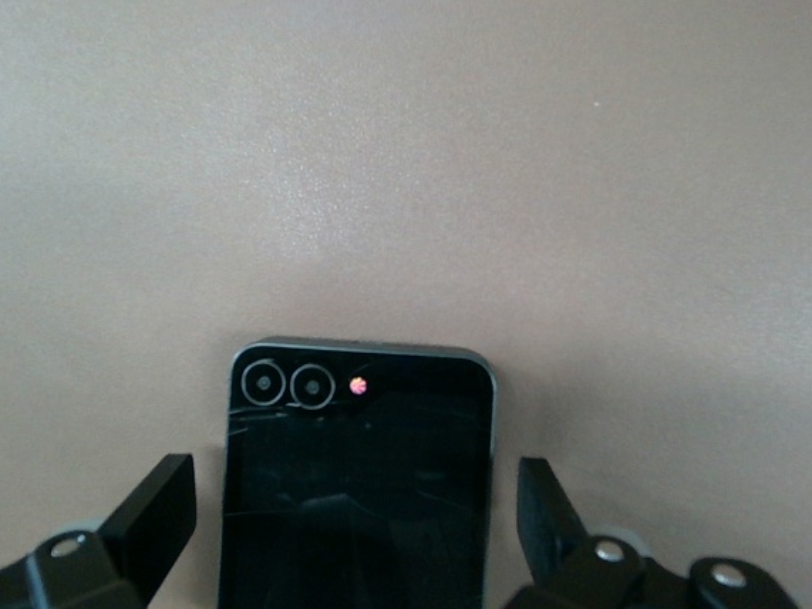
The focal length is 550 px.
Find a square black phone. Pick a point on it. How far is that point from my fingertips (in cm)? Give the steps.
Where the fingertips would meet: pixel (361, 470), depth ~ 16.4 cm
Square black phone: pixel (357, 481), depth ~ 15.1 cm
Forward = object depth - fingertip depth = 15.1 - 16.4 = -1.3 cm
Right of the fingertips ~ 0.0 cm
Down from the fingertips ~ -0.1 cm
Total distance = sqrt(forward**2 + right**2 + down**2) = sqrt((-1.3)**2 + 0.0**2 + (-0.1)**2) = 1.3 cm
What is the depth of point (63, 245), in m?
0.169
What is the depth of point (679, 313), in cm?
15.8
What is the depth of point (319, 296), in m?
0.164
